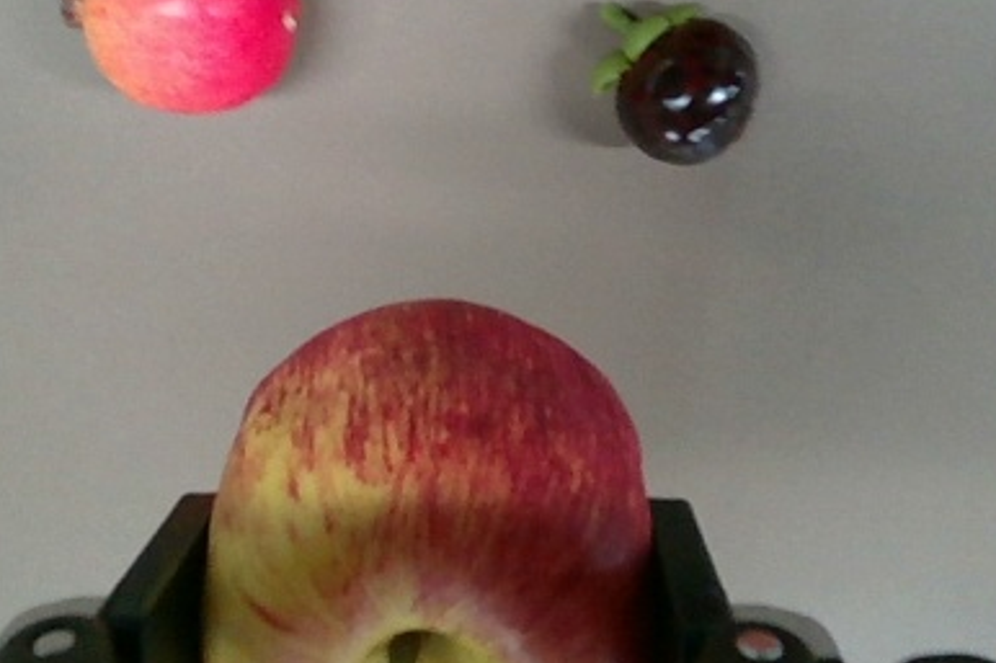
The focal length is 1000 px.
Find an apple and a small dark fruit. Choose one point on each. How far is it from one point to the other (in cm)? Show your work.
Apple: at (427, 635), depth ≈ 13.4 cm
Small dark fruit: at (679, 73), depth ≈ 39.1 cm
Gap across the image ≈ 13.4 cm
Depth gap = 39.1 − 13.4 = 25.7 cm
Total distance = √(gap across the image² + depth gap²) = √(13.4² + 25.7²) = 29.0 cm
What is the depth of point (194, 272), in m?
0.460
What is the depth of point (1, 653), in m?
0.111
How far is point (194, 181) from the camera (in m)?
0.444
